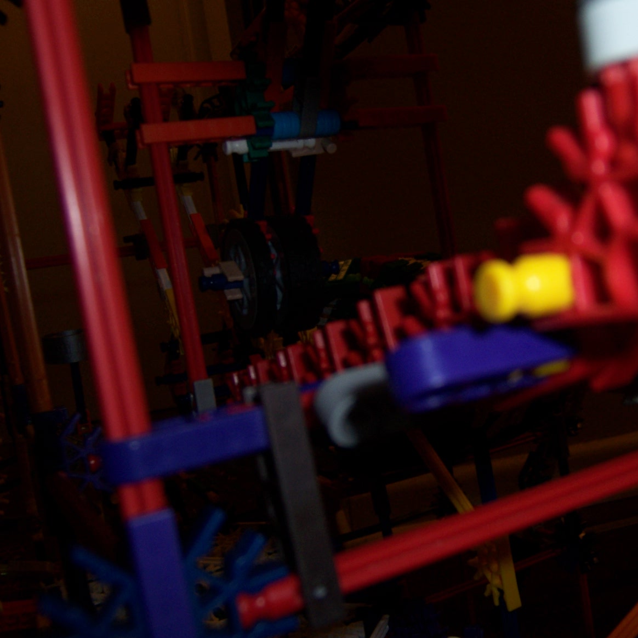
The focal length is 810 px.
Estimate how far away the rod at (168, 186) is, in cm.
25.8
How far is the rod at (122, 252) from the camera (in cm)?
44.3
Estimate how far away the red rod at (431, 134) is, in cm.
29.8
